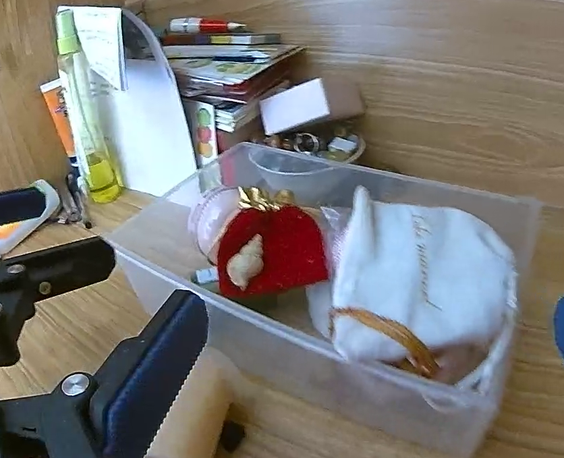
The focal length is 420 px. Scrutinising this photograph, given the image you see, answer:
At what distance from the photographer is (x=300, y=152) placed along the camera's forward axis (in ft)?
1.226

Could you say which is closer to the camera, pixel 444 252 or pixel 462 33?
pixel 444 252

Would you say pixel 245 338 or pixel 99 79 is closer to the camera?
pixel 245 338

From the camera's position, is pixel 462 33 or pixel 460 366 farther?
pixel 462 33

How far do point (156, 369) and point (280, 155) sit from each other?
0.933 feet

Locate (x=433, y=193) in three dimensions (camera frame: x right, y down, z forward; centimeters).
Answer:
(10.7, -2.5, 28.1)

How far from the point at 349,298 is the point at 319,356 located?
33 millimetres

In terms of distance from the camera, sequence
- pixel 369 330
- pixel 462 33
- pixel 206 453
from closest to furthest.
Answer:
pixel 369 330
pixel 206 453
pixel 462 33

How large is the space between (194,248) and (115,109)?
21.0 centimetres

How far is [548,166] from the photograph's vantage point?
1.079 feet

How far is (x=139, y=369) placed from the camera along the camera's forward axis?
80 millimetres

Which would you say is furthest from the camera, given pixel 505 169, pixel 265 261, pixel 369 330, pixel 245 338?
pixel 505 169

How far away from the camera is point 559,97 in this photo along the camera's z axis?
0.290 meters

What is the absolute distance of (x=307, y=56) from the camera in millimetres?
407

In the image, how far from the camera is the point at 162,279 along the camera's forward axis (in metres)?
0.245

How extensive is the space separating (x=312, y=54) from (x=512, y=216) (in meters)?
0.261

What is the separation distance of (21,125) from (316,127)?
365 millimetres

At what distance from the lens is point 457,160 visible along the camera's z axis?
379 mm

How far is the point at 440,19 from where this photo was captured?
31.3 centimetres

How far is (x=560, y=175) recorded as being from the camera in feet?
1.070

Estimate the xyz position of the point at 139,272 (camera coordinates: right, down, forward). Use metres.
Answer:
(-0.095, 0.030, 0.265)

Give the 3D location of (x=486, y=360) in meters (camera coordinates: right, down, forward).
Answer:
(0.087, 0.061, 0.163)

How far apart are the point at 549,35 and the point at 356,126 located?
0.214m
